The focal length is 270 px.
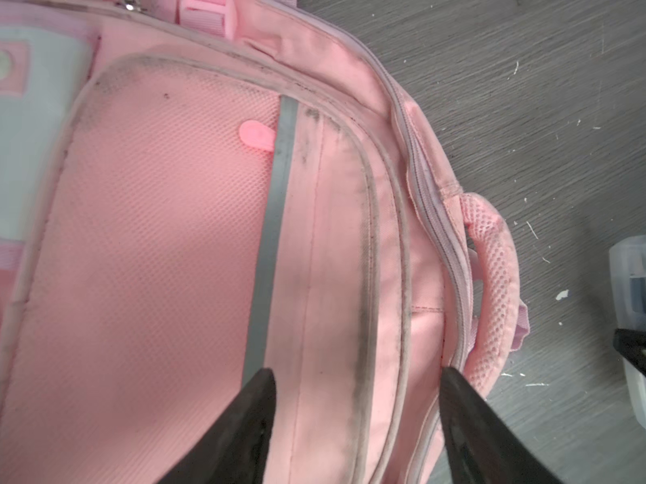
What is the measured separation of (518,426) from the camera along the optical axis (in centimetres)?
20.7

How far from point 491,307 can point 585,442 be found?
0.173 m

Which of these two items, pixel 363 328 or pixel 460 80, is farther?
pixel 460 80

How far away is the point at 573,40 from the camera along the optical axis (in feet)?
0.732

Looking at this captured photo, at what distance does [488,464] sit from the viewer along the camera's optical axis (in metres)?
0.061

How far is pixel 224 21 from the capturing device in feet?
0.594

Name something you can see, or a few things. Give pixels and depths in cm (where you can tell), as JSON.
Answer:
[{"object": "grey strip", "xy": [271, 230], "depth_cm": 14.0}, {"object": "case", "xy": [644, 272]}, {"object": "padded handle", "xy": [494, 293], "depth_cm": 15.0}]

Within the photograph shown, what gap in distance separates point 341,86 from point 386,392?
17.5cm

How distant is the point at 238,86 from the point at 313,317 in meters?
0.121

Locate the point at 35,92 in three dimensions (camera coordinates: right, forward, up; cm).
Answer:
(-13.5, 14.4, 6.7)

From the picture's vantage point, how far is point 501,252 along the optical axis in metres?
0.150

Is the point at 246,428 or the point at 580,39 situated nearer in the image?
the point at 246,428

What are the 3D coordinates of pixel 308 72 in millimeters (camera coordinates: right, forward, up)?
(-9, 177, 104)

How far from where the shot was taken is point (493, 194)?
0.218m

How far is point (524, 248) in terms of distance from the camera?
0.702ft

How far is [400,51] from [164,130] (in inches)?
7.81

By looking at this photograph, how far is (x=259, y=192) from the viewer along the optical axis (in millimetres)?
143

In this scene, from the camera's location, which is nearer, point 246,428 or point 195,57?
point 246,428
